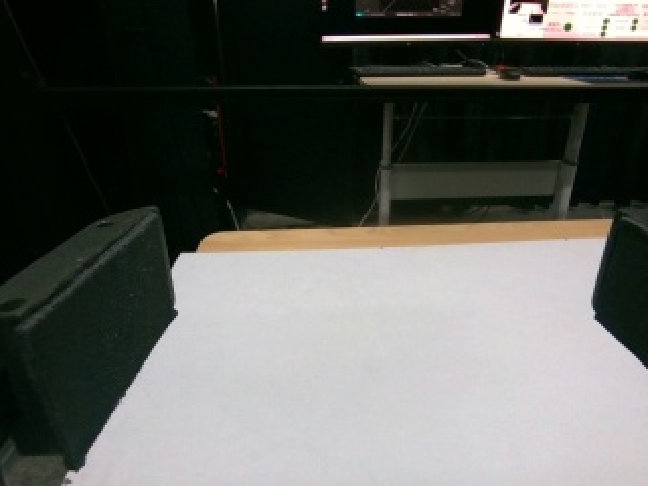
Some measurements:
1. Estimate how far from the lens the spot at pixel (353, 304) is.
0.36 meters
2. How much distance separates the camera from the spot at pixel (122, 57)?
1.21 meters
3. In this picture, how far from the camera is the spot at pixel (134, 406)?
0.27 meters
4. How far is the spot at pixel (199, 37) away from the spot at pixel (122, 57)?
0.81 meters
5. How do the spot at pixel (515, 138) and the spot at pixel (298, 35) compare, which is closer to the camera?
the spot at pixel (298, 35)
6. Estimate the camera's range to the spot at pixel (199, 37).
1.92 meters
